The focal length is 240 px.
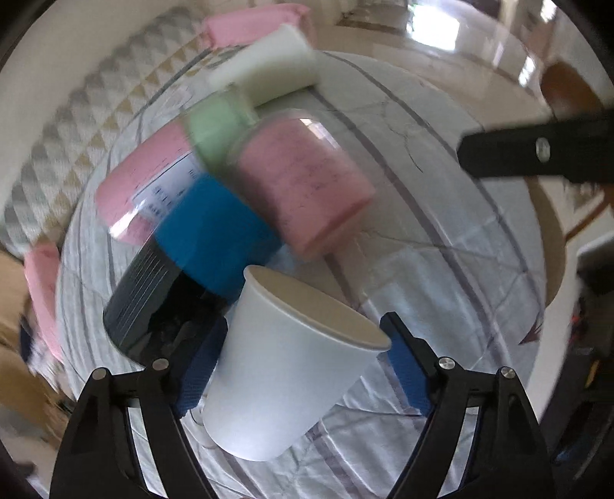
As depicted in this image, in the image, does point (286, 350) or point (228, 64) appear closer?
point (286, 350)

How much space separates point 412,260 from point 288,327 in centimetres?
9.9

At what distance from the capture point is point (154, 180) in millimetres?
122

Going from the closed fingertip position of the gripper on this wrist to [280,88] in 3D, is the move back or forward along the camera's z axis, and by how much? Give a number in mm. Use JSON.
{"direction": "forward", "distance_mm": 36}

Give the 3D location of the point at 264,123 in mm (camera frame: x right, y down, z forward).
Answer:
(-20, -70, 113)

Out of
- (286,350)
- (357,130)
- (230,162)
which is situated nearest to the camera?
(286,350)

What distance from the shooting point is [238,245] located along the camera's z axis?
0.343 feet

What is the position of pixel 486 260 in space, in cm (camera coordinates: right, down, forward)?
(12.4, 0.5, 12.3)

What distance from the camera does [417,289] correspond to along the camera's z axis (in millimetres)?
129

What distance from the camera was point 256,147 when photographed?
111mm

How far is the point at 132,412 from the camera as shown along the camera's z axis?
0.132 meters

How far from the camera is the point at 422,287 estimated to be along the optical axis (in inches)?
5.06

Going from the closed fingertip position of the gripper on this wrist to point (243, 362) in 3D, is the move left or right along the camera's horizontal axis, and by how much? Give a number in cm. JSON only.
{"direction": "left", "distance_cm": 2.1}

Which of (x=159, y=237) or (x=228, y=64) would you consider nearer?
(x=159, y=237)

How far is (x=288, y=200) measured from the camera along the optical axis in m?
0.107

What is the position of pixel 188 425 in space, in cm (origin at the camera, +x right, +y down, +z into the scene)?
(-8.3, 12.8, 12.5)

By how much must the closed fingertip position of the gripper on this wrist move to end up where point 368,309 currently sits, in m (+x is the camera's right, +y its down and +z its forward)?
(0.039, -0.002, 0.002)

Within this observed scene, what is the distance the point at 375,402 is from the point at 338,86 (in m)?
0.259

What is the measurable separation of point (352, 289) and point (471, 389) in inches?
3.57

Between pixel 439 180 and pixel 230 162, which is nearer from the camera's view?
pixel 230 162

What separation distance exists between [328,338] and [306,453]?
11.3 centimetres

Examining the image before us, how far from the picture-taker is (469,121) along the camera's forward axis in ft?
0.507

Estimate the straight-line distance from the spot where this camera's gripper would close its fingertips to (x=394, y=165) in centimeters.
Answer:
12.1

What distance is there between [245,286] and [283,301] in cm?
2.1

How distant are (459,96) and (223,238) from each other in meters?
0.271

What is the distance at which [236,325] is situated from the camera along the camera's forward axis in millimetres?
85

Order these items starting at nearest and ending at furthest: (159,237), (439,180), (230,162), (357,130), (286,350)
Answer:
(286,350) < (159,237) < (230,162) < (439,180) < (357,130)
